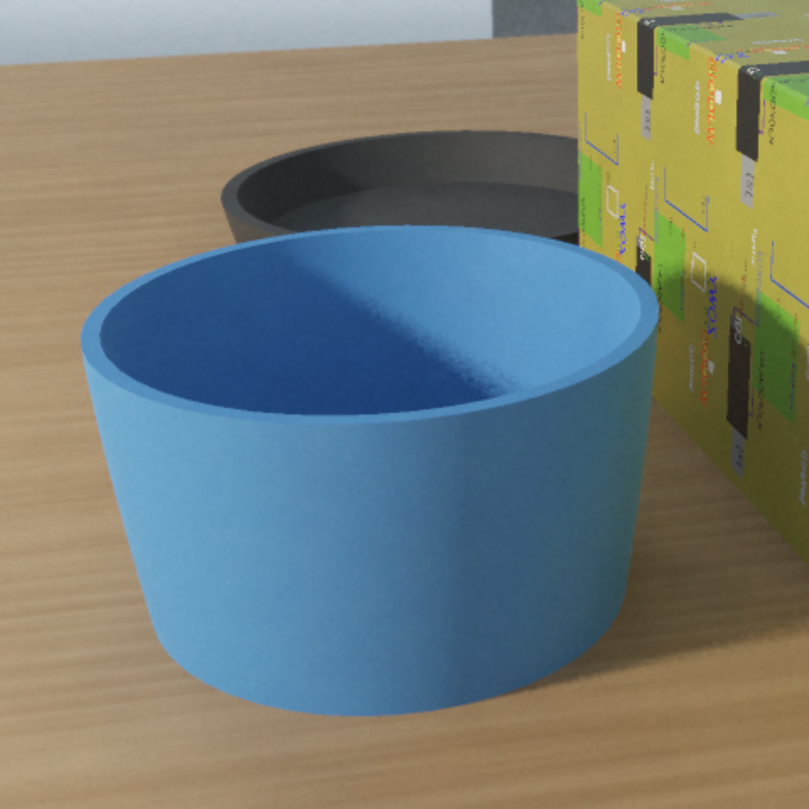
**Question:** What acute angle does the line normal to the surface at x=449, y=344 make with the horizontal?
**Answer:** About 6 degrees

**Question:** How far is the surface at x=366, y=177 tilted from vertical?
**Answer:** About 17 degrees

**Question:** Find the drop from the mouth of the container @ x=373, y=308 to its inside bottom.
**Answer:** About 53 millimeters

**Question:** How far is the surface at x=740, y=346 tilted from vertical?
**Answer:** About 0 degrees

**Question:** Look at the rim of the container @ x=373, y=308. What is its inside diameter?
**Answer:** About 95 millimeters

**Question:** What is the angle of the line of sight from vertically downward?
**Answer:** About 67 degrees

